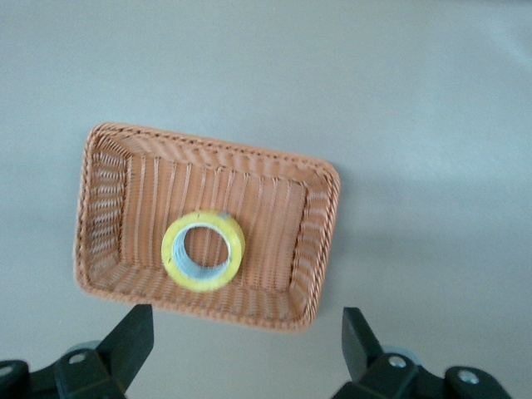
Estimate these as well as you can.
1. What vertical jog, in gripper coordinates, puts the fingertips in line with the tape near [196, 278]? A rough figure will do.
The up/down move of the end effector in its own frame that lines it up with the tape near [196, 278] is 7 centimetres down.
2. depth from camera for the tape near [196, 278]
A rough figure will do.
It's roughly 45 centimetres from the lens.
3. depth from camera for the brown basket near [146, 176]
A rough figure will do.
It's roughly 48 centimetres from the lens.
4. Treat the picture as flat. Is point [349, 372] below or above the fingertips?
Point [349, 372] appears below the fingertips in the picture.
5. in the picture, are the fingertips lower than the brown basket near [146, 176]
Yes.
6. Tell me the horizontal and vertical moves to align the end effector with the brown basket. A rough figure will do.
Move the gripper 17 centimetres left and 7 centimetres up.
